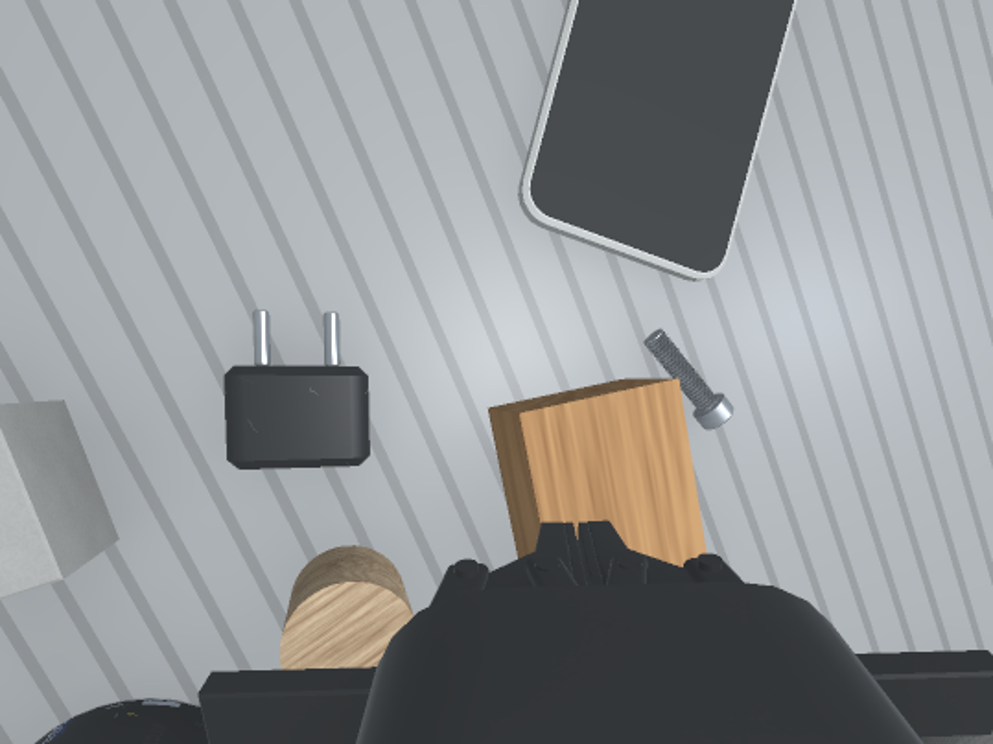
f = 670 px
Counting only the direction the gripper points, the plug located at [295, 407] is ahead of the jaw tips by 4.7 cm.
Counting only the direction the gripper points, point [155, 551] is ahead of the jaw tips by 4.1 cm.
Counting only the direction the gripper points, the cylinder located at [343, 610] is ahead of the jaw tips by 1.4 cm.
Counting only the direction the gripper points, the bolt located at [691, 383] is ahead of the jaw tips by 8.3 cm.
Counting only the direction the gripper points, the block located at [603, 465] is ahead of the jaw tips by 3.9 cm.
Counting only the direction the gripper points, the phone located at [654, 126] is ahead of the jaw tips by 10.2 cm.
